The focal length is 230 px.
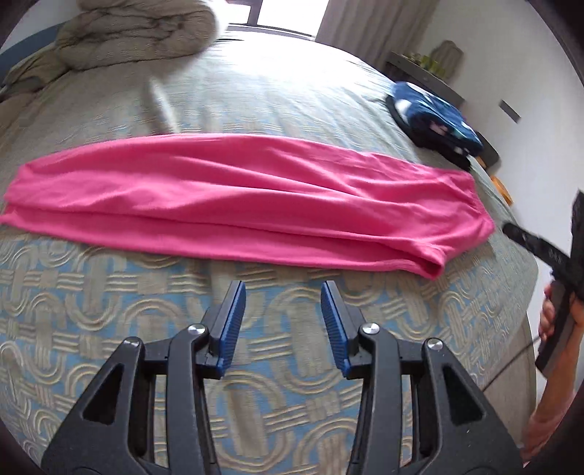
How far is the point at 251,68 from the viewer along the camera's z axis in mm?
487

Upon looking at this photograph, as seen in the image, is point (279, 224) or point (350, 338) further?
point (279, 224)

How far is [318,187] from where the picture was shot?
9.39 inches

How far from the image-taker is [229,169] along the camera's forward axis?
23.3cm

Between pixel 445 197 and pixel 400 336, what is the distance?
10.19 inches

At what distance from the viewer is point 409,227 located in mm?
244

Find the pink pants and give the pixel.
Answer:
[248,197]

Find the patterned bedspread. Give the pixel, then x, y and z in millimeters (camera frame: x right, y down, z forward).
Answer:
[110, 292], at (-150, 54, 147)

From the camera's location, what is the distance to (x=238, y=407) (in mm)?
122

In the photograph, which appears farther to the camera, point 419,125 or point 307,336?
point 419,125

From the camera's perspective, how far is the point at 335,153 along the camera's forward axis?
0.972ft

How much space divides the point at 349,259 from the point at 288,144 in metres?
0.163

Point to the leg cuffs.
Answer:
(15, 205)

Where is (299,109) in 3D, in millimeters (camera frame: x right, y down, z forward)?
(31, -230, 383)

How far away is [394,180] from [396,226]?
0.329ft

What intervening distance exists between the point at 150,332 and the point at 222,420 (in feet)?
0.280

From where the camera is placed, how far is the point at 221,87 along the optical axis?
0.390m

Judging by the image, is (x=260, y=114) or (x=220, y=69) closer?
(x=260, y=114)

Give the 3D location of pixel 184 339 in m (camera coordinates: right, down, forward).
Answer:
(-0.035, 0.039, 0.069)

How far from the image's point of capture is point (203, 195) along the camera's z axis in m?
0.209
